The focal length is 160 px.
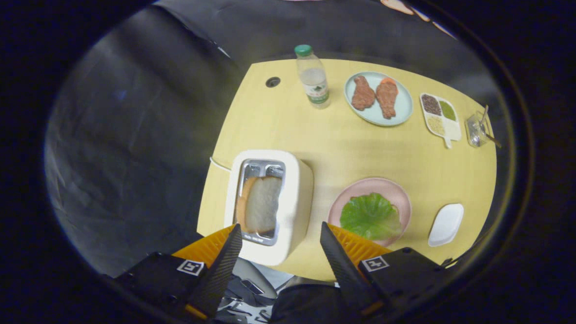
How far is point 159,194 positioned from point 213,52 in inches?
31.72

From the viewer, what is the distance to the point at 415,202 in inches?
11.74

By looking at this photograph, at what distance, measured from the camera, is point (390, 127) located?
35.8 cm

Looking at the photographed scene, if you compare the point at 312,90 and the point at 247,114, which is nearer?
the point at 312,90

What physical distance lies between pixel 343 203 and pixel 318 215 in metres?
0.070

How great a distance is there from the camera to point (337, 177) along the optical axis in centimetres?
37.7

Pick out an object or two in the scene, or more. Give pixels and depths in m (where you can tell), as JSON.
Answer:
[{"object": "pink plate", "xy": [357, 187], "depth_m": 0.336}, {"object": "yellow table", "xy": [308, 133], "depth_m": 0.424}, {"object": "cream toaster", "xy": [296, 197], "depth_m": 0.227}, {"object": "pale blue plate", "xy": [403, 111], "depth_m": 0.340}, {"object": "small white tray", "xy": [446, 224]}, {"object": "glass jar", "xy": [477, 129]}]

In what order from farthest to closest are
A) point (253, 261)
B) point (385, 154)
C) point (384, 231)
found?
point (385, 154), point (384, 231), point (253, 261)

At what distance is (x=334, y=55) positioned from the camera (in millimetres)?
493

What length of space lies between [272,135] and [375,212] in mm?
357

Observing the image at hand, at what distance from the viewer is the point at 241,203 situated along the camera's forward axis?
0.598ft

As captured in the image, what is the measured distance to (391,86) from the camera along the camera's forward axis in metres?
0.348

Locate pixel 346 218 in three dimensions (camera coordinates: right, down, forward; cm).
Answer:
(13.2, 14.5, 32.4)

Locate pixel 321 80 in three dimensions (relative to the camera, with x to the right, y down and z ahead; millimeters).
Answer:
(75, -203, 302)

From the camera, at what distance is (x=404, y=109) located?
339 millimetres

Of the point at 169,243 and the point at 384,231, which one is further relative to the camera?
the point at 169,243

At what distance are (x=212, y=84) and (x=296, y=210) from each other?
741 mm

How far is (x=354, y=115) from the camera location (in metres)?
0.396
